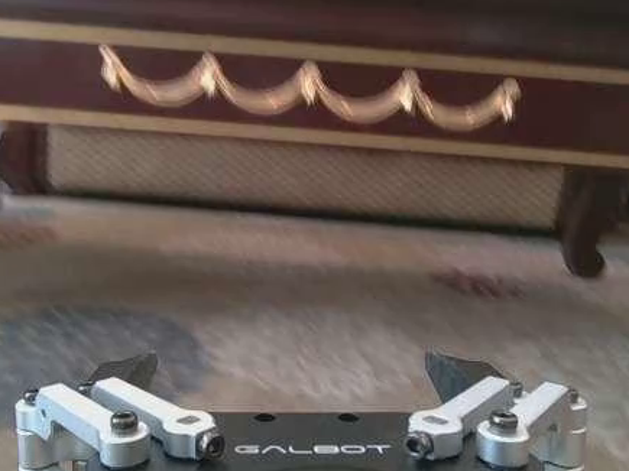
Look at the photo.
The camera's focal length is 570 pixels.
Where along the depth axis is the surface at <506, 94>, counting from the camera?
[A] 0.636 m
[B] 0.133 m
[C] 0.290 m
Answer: A
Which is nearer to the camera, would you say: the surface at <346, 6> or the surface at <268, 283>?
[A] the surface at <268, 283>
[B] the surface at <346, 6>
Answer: B
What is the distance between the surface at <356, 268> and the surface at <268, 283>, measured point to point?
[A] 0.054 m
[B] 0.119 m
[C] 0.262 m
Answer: C
